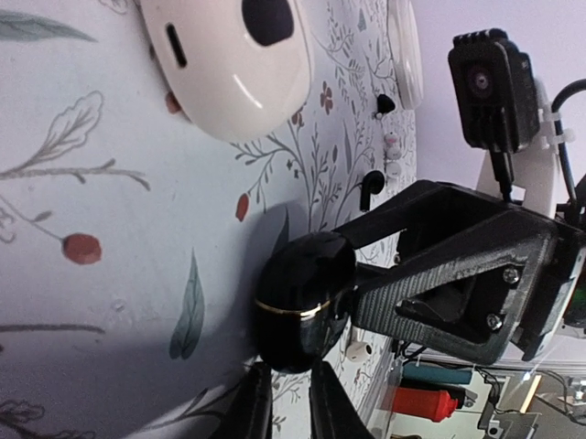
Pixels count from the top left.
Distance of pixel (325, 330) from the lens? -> The range from the camera to pixel (325, 330) is 0.090 m.
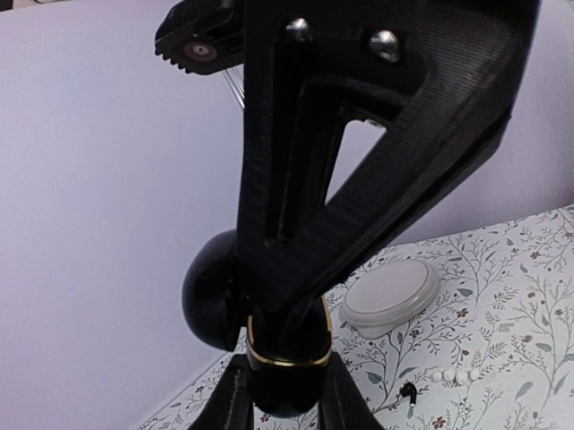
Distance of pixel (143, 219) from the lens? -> The range from the camera to pixel (143, 219) is 0.586 m.
